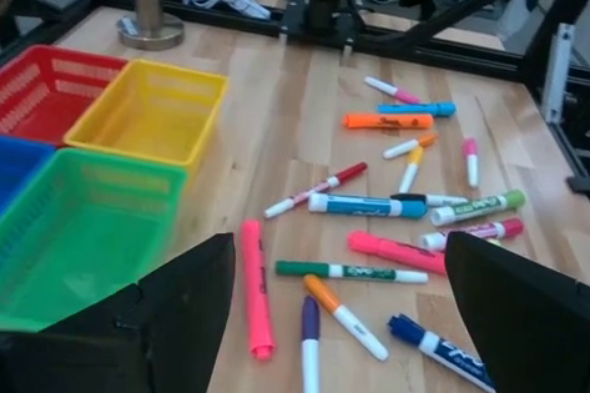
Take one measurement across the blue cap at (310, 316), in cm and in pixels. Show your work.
True size ≈ 3.2 cm
Opposite edges: (310, 297), (310, 338)
Size in pixels = 338 - 297 = 41 px
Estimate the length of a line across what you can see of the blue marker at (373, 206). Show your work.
True size ≈ 12.1 cm
Opposite edges: (310, 202), (427, 210)
Size in pixels = √((427 - 310)² + (210 - 202)²) = 117 px
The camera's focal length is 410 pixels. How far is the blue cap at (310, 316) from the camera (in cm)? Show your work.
Distance from the camera = focal length × true size / size in pixels = 410 × 3.2 / 41 = 32.0 cm
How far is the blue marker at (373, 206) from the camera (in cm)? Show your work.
Distance from the camera = focal length × true size / size in pixels = 410 × 12.1 / 117 = 42.4 cm
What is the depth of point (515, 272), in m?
0.08
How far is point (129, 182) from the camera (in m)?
0.35
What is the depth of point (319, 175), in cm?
44.8
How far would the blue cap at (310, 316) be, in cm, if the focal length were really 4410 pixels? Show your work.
Distance from the camera = focal length × true size / size in pixels = 4410 × 3.2 / 41 = 344.2 cm
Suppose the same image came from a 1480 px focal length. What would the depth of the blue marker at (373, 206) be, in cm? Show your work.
Distance from the camera = focal length × true size / size in pixels = 1480 × 12.1 / 117 = 153.1 cm
